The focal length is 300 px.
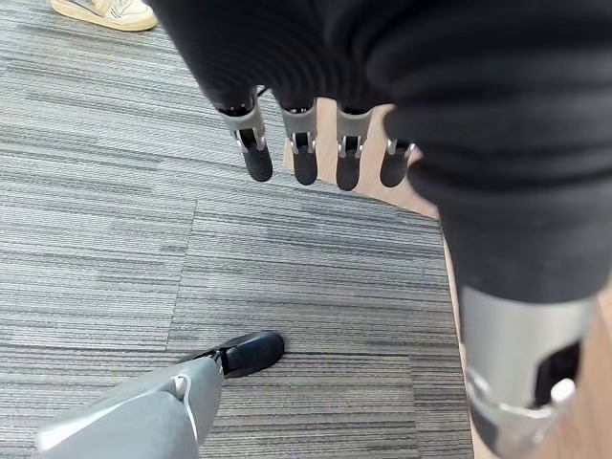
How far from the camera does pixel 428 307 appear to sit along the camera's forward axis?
23.16 inches

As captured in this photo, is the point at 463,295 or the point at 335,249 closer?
the point at 463,295

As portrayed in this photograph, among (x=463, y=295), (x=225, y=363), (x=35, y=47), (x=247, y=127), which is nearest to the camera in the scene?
(x=463, y=295)

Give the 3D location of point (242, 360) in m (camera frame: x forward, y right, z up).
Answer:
(0.472, -0.108, -0.179)

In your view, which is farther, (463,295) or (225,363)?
(225,363)

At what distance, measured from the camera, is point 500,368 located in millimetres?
74

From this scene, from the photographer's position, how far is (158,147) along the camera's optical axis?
626 mm

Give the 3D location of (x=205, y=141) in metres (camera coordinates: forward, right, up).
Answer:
(0.649, -0.230, 0.231)

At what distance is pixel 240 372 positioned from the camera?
0.47 m

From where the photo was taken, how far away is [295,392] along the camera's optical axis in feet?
1.64

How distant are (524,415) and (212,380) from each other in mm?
323

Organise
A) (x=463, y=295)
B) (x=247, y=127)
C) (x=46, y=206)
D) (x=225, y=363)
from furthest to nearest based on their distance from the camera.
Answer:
(x=46, y=206) → (x=225, y=363) → (x=247, y=127) → (x=463, y=295)

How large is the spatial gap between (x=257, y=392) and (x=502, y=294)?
50.0 centimetres

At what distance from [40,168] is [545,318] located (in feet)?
2.54

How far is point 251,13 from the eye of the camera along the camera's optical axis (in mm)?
62

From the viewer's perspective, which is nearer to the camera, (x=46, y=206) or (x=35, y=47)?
(x=46, y=206)

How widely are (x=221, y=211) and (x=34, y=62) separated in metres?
0.55

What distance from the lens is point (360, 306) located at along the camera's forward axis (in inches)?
22.28

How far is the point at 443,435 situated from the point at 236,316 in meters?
0.41

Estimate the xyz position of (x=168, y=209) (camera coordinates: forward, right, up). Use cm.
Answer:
(57.9, -27.5, 7.3)

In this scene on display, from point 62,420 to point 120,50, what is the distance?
0.82 m

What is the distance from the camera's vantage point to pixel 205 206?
0.59 m

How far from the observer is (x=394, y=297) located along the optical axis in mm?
583
